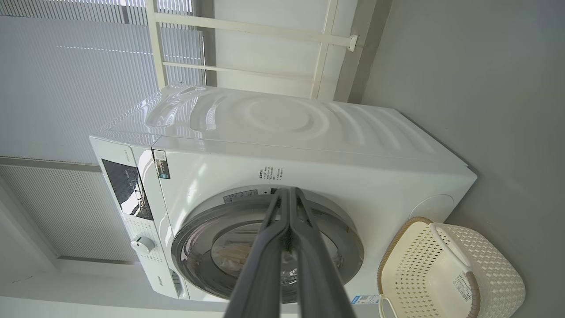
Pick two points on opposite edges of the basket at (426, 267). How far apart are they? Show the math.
True size ≈ 28.7 cm
Opposite edges: (378, 267), (513, 267)
Size in pixels = 513 − 378 = 135 px
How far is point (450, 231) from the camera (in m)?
0.432
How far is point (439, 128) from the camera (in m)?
0.606
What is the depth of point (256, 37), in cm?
114.3
